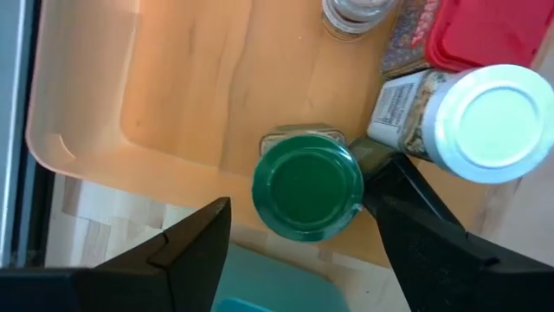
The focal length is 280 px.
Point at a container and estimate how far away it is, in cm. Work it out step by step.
Position in the image: (466, 120)
Endpoints: (460, 73), (460, 176)
Apparent size = 176 − 73 = 103 px
Real size ≈ 3.8 cm
Depth = focal length × real size ÷ apparent size = 280 × 3.8 ÷ 103 = 10.3 cm
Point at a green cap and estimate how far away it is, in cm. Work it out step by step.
Position in the image: (308, 182)
Endpoints: (252, 187), (363, 187)
Apparent size = 363 − 252 = 111 px
Real size ≈ 4.3 cm
Depth = focal length × real size ÷ apparent size = 280 × 4.3 ÷ 111 = 10.8 cm
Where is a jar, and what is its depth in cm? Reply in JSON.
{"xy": [351, 16], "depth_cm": 15.9}
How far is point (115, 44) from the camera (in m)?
0.208
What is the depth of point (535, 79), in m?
0.097
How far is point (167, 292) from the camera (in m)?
0.059
